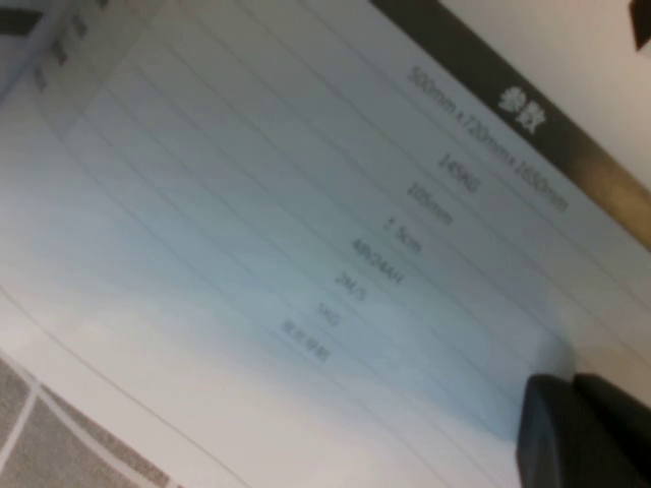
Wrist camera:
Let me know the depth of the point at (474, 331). I'd estimate 12.5cm.
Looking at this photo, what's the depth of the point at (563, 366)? It's roughly 12.2cm from the lens.
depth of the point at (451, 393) Maybe 12.8cm.
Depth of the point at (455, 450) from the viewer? Its depth is about 13.0cm.
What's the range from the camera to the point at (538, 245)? 12.1cm, roughly.
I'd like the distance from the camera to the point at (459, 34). It's 11.8cm away.
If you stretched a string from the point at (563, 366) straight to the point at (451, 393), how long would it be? Roughly 2.3cm in a straight line.
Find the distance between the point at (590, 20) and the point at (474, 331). Best guess: 6.2cm.
